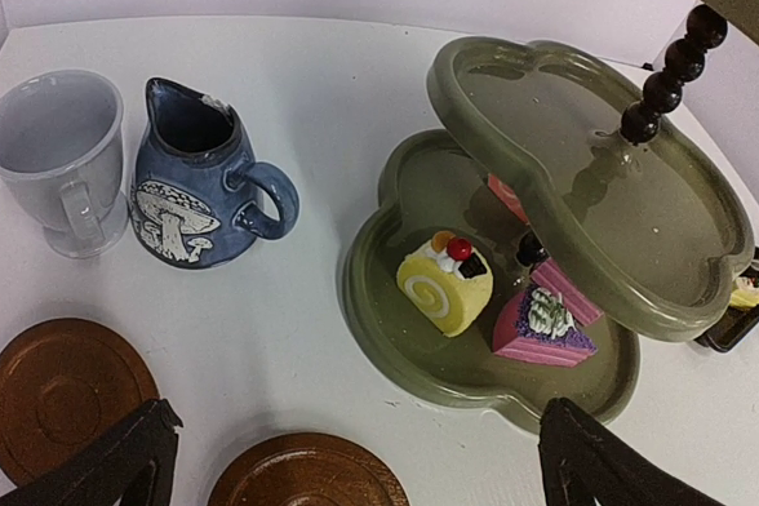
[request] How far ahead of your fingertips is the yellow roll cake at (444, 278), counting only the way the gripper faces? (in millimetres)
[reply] The fingertips would draw level with the yellow roll cake at (444, 278) after a forward move of 153 mm.
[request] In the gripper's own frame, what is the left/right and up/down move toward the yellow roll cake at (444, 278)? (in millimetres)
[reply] In the gripper frame, pointing the fingers straight at the yellow roll cake at (444, 278) calls for a shift of 50 mm right and 64 mm down.
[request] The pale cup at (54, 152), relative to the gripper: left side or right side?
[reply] Measured against the claw, the pale cup at (54, 152) lies left.
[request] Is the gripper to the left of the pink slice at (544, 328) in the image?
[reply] Yes.
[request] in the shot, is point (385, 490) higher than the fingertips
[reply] No.
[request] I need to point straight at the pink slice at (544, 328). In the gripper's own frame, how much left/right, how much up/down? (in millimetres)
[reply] The in-plane displacement from the gripper axis to the pink slice at (544, 328) amounts to 120 mm right and 101 mm down.
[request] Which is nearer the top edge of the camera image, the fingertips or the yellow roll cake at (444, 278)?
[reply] The yellow roll cake at (444, 278) is closer to the top edge than the fingertips.
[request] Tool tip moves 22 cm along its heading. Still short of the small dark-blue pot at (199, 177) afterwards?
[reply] No.
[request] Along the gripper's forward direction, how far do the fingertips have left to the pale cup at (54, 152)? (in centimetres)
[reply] The forward distance from the fingertips along the gripper's axis to the pale cup at (54, 152) is 16.6 cm.
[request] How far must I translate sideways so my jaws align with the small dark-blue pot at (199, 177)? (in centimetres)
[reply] The lateral shift required before the jaws line up with the small dark-blue pot at (199, 177) is 8.8 cm left.
